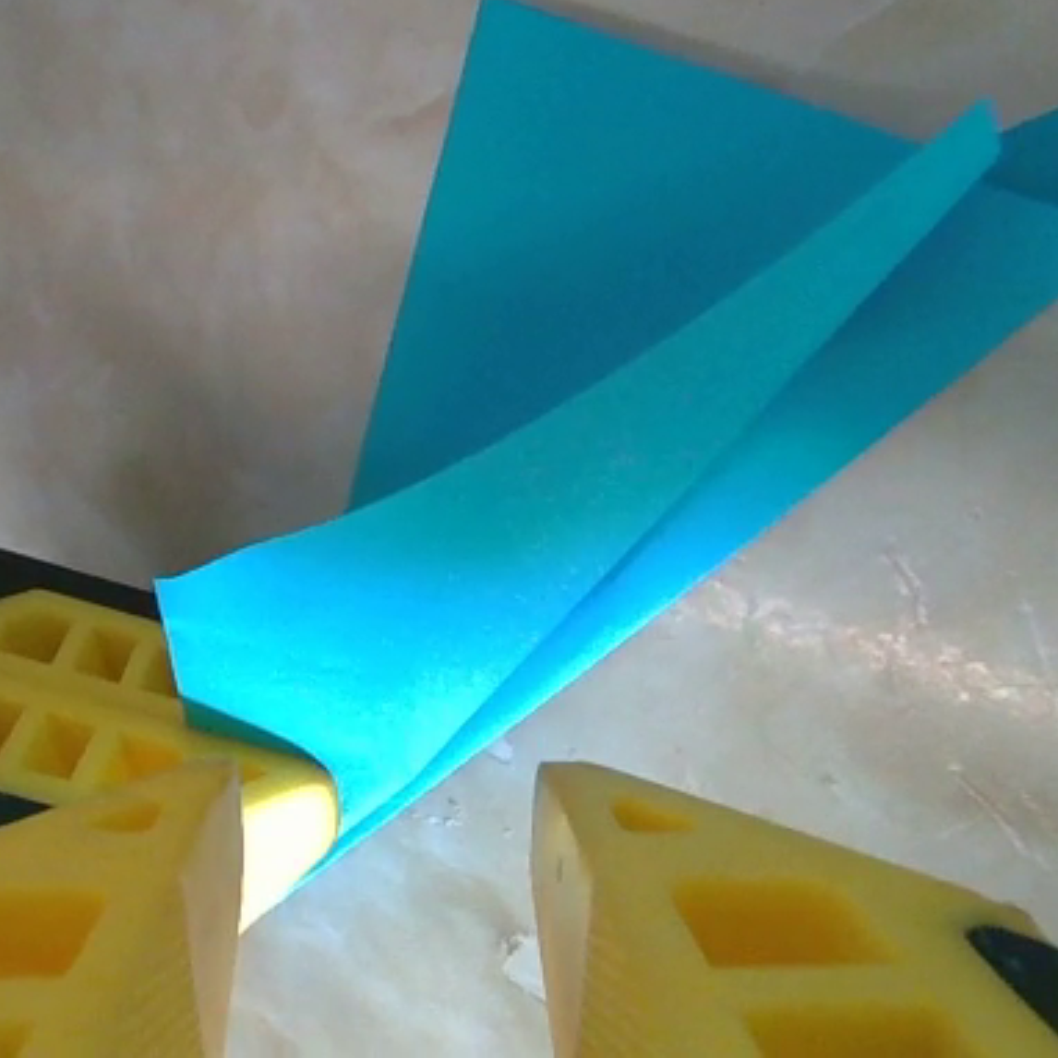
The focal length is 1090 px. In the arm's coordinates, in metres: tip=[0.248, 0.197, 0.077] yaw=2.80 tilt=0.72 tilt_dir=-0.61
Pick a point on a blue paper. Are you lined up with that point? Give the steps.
Blue paper: at (688, 281)
Where the gripper would land if it went straight down: (710, 572)
Error right in the image ≈ -0.007 m
Error up in the image ≈ 0.038 m
Image right, in the arm's axes = (cos(yaw), sin(yaw)) = (cos(2.80), sin(2.80)) = (-0.942, 0.335)
Image up, in the arm's axes = (-sin(yaw), cos(yaw)) = (-0.335, -0.942)
Move = error right × image right + error up × image up = -0.007 × (-0.942, 0.335) + 0.038 × (-0.335, -0.942) = (-0.006, -0.038) m
Target = tip + move = (0.248, 0.197) + (-0.006, -0.038) = (0.242, 0.159) m
Distance to move = √((-0.006)² + (-0.038)²) = 0.038 m
Lined up (within 0.02 m)? 0.038 ≥ 0.02, so no
